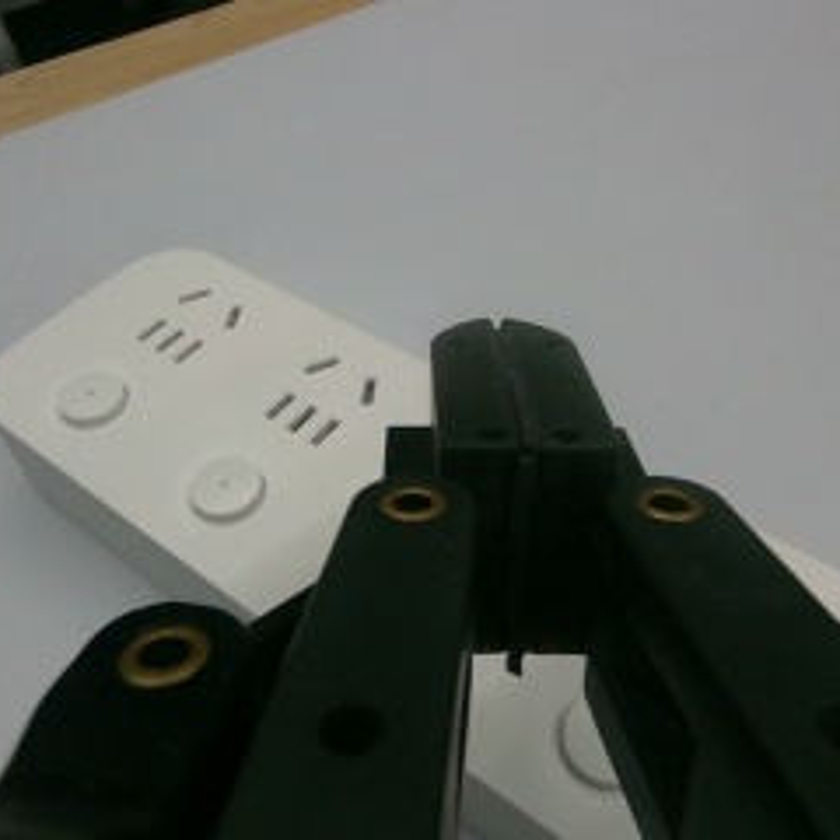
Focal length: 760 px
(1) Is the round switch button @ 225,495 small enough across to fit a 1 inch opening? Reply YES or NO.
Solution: YES.
